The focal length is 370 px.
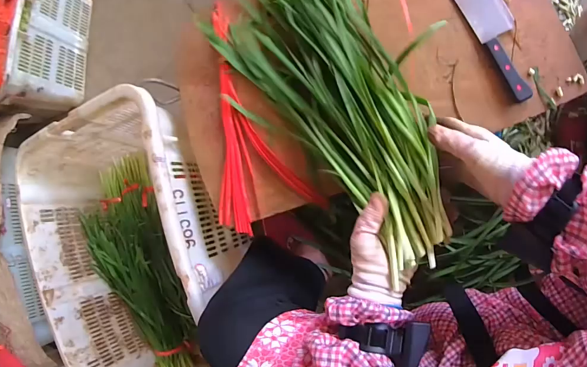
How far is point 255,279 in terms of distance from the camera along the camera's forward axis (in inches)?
20.81

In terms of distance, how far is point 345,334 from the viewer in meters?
0.379

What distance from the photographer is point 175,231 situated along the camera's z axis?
20.63 inches

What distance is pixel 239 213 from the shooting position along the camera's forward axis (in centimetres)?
54.1

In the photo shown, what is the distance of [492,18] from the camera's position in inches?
16.56

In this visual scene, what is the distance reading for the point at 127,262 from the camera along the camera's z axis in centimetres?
80.8

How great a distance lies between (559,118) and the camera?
2.020 ft

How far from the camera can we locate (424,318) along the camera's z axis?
489 mm

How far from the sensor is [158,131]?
535 mm

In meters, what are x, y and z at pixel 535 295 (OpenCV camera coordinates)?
(0.318, 0.170, 0.402)

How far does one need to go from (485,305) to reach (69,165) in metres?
0.865

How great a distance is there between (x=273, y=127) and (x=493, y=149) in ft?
1.009

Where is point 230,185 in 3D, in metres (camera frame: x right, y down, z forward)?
(-0.095, 0.004, 0.543)

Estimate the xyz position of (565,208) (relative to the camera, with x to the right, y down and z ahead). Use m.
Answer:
(0.256, 0.035, 0.278)
